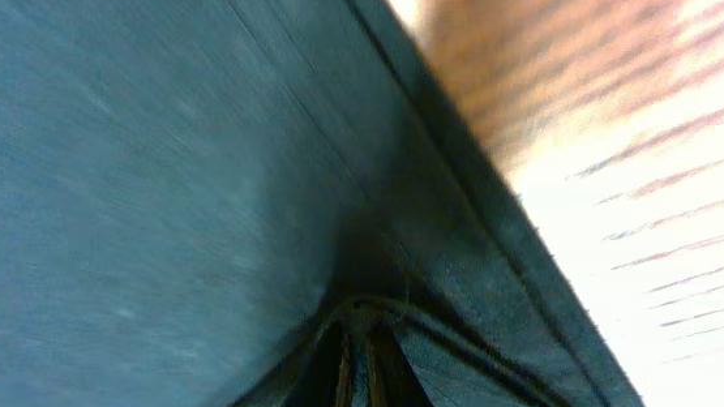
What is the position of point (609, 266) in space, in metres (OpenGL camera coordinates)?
(0.055, -0.014, -0.095)

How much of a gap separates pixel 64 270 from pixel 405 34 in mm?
111

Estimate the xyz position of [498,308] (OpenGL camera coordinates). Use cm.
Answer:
(3.3, -2.5, -10.3)

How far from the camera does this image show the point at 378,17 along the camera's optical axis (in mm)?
78

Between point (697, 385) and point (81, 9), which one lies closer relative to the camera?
point (81, 9)

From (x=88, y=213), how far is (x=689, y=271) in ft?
0.47

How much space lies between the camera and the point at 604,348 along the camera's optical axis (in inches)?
4.13

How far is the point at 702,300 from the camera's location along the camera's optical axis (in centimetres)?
9.6

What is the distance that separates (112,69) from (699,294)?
13.9 cm

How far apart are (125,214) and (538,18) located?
4.05 inches

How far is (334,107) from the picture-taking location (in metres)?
0.09

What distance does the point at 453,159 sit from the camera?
8.8cm

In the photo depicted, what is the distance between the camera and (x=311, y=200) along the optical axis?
0.10 meters

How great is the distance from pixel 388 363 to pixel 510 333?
0.05 metres

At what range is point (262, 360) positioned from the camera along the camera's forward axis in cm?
12.3

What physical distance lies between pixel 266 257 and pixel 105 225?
0.04 meters

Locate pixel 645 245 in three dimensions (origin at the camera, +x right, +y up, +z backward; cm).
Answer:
(6.1, -0.9, -9.2)

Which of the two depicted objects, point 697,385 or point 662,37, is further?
point 697,385

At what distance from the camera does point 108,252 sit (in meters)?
0.11

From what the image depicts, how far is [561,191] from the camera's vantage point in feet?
0.29

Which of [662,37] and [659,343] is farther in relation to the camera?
[659,343]
